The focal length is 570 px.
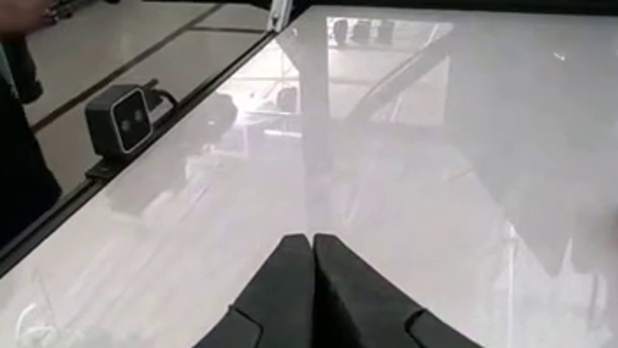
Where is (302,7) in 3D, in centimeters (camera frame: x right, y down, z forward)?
(-1.0, -22.9, 78.1)

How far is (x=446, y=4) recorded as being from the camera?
747mm

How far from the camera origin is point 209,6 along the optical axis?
2.826 feet

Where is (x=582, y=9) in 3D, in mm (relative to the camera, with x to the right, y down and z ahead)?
(321, -195, 697)

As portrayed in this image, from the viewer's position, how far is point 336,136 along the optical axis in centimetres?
47.6

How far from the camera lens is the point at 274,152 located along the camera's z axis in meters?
0.458

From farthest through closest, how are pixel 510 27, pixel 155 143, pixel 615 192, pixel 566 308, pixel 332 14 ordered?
1. pixel 332 14
2. pixel 510 27
3. pixel 155 143
4. pixel 615 192
5. pixel 566 308

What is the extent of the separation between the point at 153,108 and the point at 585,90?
15.04 inches

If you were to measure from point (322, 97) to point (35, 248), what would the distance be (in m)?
0.289

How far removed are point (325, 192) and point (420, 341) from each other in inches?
13.42

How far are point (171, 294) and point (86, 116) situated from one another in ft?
0.585

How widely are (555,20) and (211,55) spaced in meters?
0.403

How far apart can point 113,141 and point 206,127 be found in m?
0.091

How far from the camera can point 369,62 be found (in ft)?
1.980

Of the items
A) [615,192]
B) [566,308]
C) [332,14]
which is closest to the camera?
[566,308]

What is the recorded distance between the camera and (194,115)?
1.708 feet

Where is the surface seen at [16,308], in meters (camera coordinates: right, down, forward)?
(-0.172, 0.079, 0.319)

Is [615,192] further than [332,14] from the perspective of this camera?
No

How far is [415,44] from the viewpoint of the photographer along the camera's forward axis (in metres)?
0.640

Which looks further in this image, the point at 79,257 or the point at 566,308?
the point at 79,257

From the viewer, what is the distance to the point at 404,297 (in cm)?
8.0

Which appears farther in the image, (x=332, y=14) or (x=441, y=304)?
(x=332, y=14)

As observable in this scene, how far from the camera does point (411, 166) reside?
43.2cm
